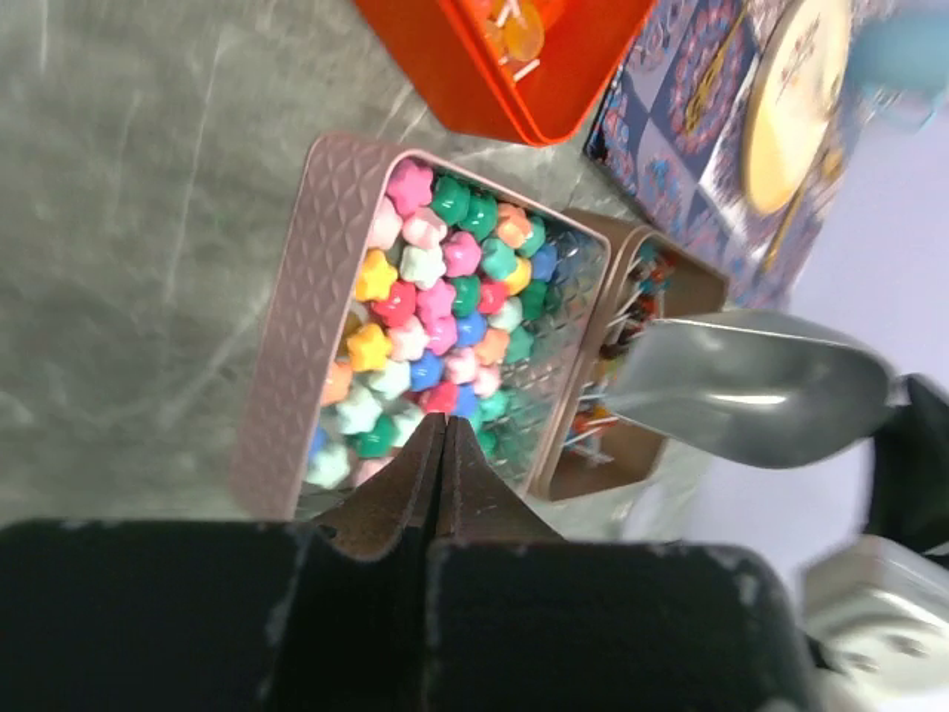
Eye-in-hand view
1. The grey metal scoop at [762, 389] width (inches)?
Probably around 2.8 inches.
